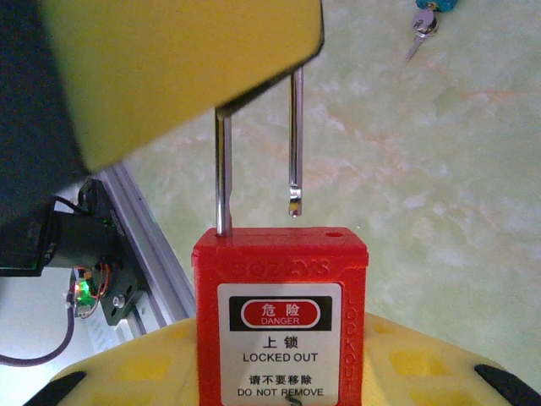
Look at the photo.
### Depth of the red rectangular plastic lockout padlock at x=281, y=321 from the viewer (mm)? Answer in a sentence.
The z-distance from the camera to the red rectangular plastic lockout padlock at x=281, y=321 is 69 millimetres.

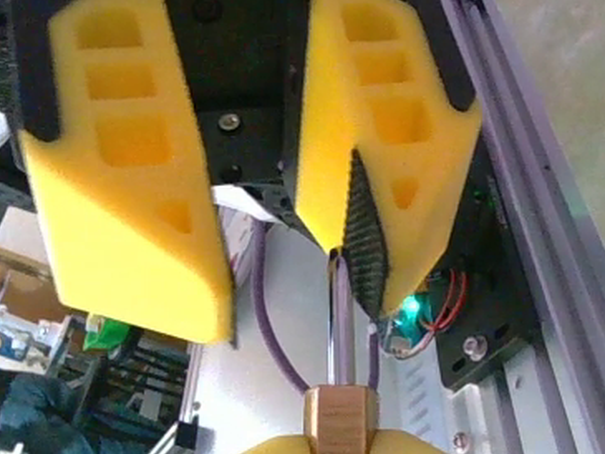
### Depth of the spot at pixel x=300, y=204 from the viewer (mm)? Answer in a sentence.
The z-distance from the camera to the spot at pixel x=300, y=204 is 152 millimetres.

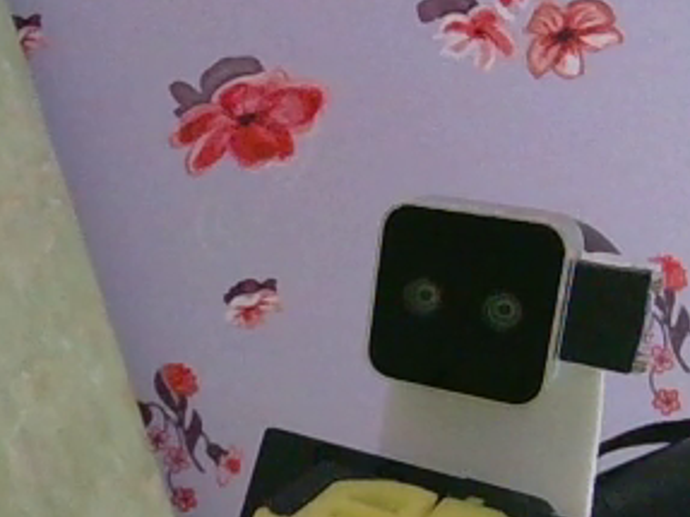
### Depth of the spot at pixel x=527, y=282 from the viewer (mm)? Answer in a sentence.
The z-distance from the camera to the spot at pixel x=527, y=282 is 208 millimetres.

